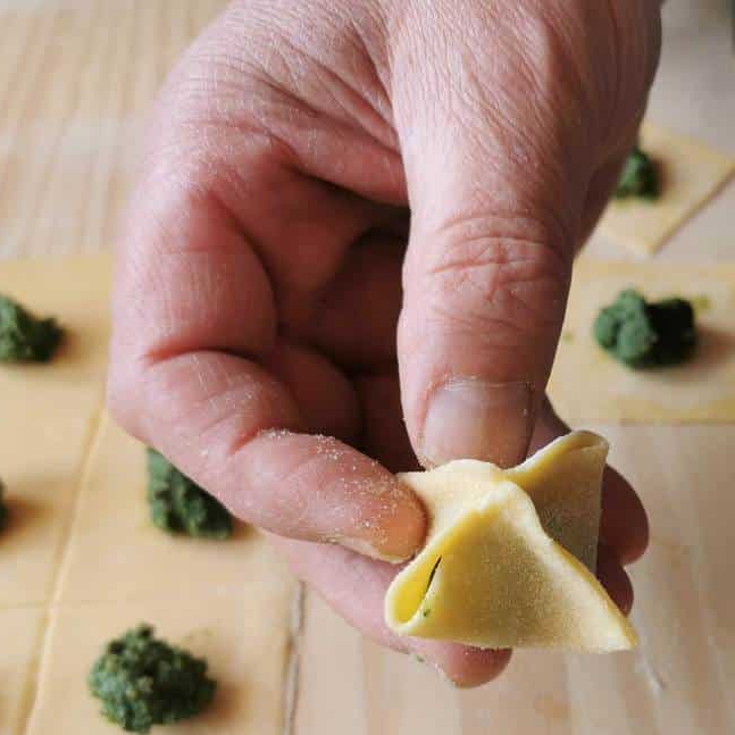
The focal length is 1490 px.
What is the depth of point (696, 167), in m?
0.404
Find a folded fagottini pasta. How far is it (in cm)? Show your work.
Position in the image: (512, 553)
Edge pixels: (390, 627), (600, 499)
Apparent size = sqrt((600 - 390)^2 + (627 - 499)^2) = 246 px
True size: about 3.7 cm
Distance from the camera = focal length * true size / apparent size = 1490 * 3.7 / 246 = 22.4 cm
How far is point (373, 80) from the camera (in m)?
0.257
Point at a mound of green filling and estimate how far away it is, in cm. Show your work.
Position in the image: (149, 682)
Edge pixels: (91, 674), (213, 690)
Apparent size = sqrt((213 - 91)^2 + (690 - 674)^2) = 123 px
True size: about 2.4 cm
Distance from the camera = focal length * true size / apparent size = 1490 * 2.4 / 123 = 29.1 cm
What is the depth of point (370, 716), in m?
0.297
